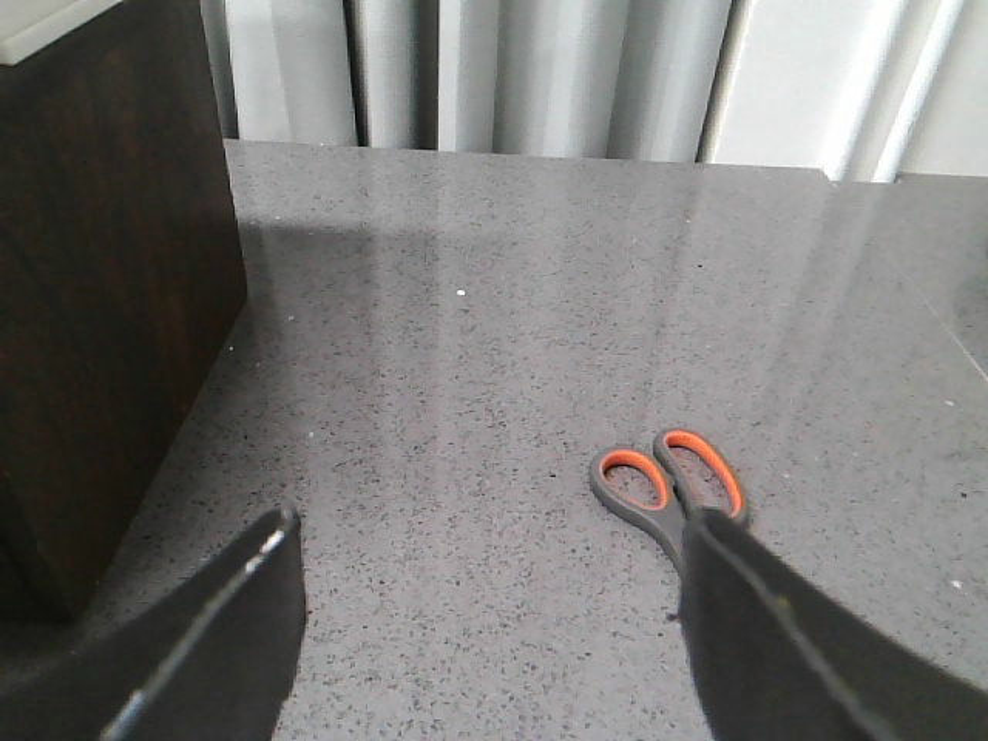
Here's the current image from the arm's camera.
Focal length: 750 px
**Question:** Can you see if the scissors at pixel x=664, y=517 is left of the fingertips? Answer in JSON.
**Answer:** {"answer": false}

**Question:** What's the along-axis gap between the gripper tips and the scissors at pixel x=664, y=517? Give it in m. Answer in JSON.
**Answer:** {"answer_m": 0.223}

